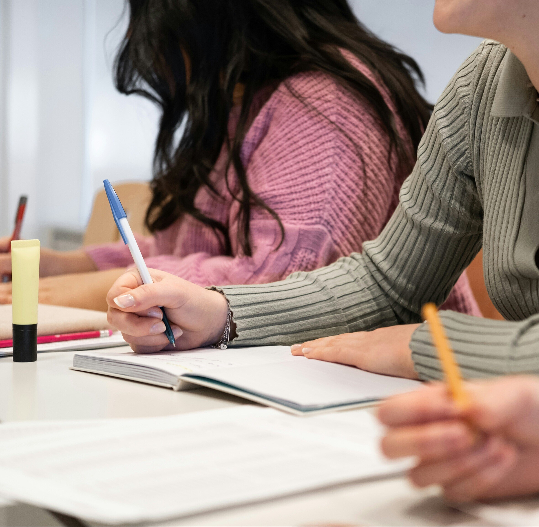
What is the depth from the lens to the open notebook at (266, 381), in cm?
131.4
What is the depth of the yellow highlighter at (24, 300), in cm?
141.6
